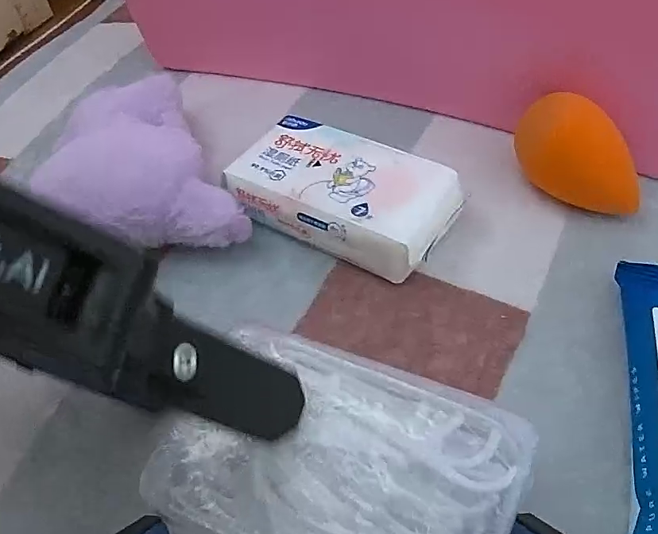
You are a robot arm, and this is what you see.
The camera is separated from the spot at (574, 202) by 20.6 centimetres.
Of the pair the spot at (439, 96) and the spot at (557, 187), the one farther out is the spot at (439, 96).
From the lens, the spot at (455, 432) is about 12.6 centimetres away.
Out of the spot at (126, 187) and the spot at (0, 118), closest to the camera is the spot at (126, 187).
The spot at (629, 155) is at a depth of 19.8 centimetres.
